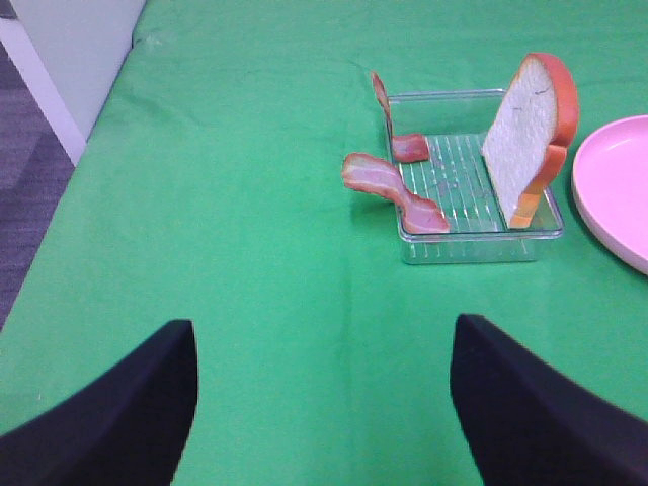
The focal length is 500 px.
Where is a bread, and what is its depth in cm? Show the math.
Pixel: (532, 132)
Edge pixels: (499, 203), (563, 64)
Apparent span = √((563 - 499)² + (203 - 64)²) = 153 px
True span ≈ 13.4 cm
Depth = focal length × true span / apparent span = 500 × 13.4 / 153 = 43.8 cm
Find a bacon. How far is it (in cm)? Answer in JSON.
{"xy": [370, 174], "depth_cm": 42.5}
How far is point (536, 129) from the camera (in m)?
0.414
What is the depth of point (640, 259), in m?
0.414
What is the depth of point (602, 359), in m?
0.387
